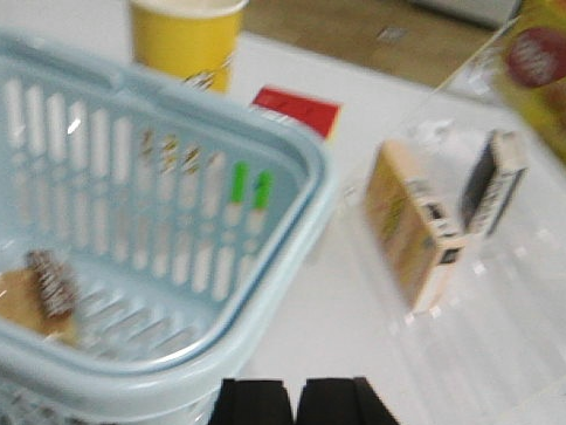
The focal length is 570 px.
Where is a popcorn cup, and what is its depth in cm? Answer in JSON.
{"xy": [183, 38], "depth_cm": 51.9}
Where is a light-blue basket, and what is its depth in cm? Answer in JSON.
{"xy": [185, 204], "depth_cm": 43.8}
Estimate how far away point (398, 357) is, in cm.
50.0
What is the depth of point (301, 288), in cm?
54.4
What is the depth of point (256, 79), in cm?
81.3
